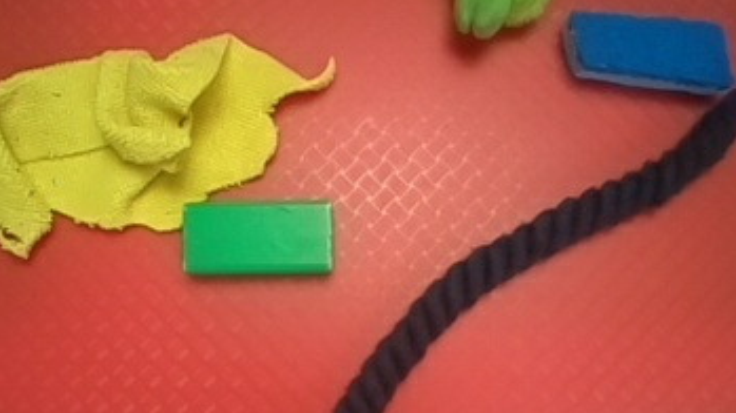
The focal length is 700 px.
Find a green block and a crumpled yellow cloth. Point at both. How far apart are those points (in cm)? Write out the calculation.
Green block: at (258, 237), depth ≈ 28.2 cm
Crumpled yellow cloth: at (106, 135), depth ≈ 27.0 cm
Gap in the image plane ≈ 7.0 cm
Depth gap = 28.2 − 27.0 = 1.2 cm
Distance = √(gap in the image plane² + depth gap²) = √(7.0² + 1.2²) = 7.1 cm
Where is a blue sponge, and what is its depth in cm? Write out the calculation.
Location: (648, 51)
Opposite edges: (563, 43), (731, 62)
Size in the image = √((731 − 563)² + (62 − 43)²) = 169 px
Physical size ≈ 7.2 cm
Depth = focal length × physical size ÷ size in the image = 700 × 7.2 ÷ 169 = 29.8 cm
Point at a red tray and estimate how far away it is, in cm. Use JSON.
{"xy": [106, 369], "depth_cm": 29.1}
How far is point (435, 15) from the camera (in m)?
0.301
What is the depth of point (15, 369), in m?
0.290
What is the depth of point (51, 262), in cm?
29.4
